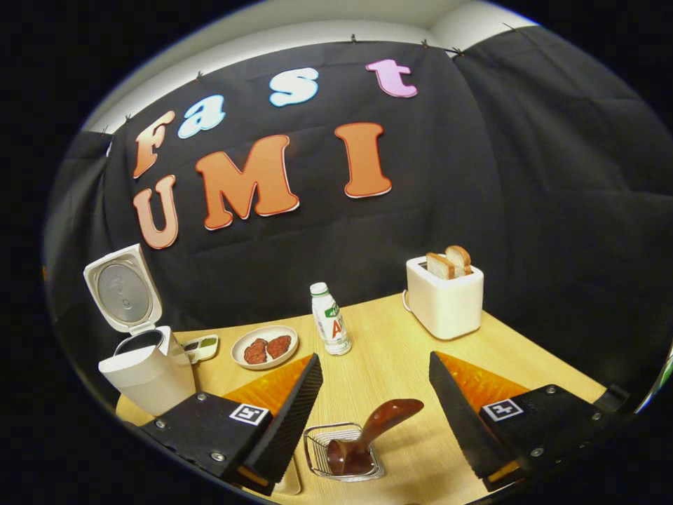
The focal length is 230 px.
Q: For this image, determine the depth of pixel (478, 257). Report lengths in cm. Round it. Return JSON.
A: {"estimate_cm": 84}
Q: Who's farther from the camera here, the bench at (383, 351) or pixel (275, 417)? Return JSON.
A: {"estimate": "bench at (383, 351)"}
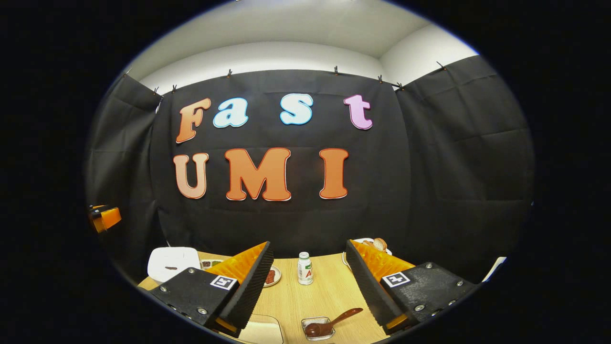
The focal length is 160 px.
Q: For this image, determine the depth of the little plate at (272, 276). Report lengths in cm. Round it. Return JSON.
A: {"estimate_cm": 54}
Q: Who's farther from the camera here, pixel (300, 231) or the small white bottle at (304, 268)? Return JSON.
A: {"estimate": "pixel (300, 231)"}
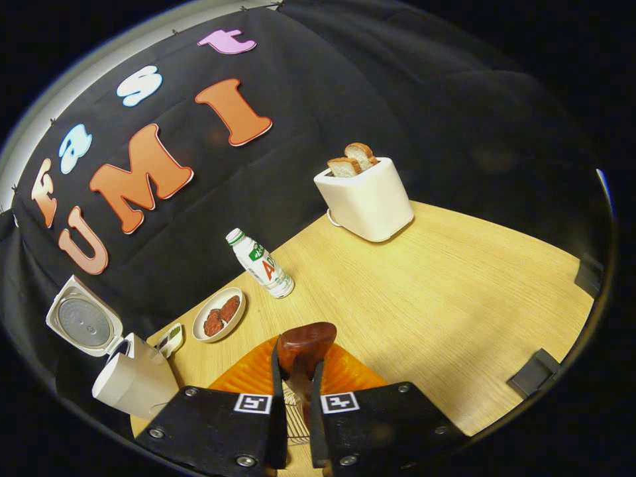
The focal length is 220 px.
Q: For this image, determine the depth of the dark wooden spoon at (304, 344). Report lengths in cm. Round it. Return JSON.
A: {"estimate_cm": 10}
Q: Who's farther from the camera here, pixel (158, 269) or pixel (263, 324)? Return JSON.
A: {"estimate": "pixel (158, 269)"}
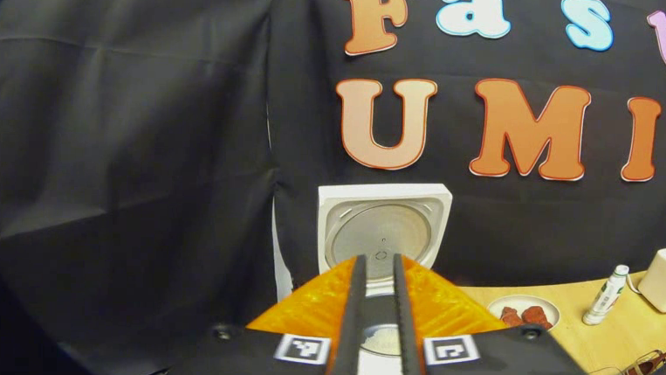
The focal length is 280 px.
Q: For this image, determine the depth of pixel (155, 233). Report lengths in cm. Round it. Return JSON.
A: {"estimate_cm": 65}
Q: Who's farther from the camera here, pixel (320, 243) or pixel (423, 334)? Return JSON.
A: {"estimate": "pixel (320, 243)"}
